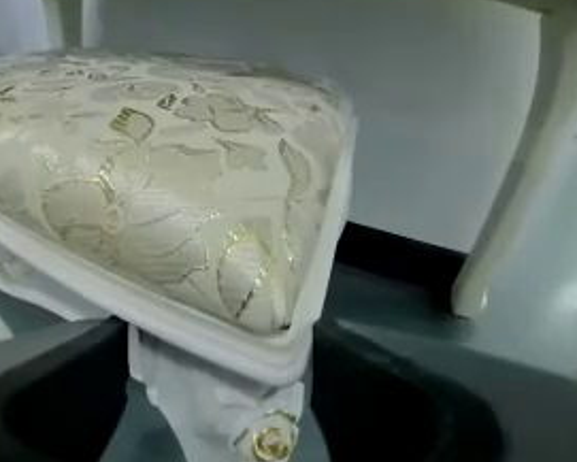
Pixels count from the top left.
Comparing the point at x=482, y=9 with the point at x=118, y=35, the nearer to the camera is the point at x=482, y=9.
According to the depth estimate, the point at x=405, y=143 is 55.0 cm from the camera.
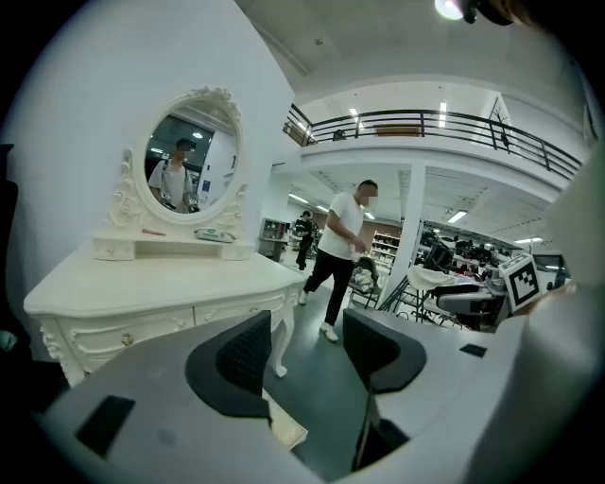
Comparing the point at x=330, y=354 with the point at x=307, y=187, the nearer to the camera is the point at x=330, y=354.
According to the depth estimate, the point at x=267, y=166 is 83.9 cm from the camera.
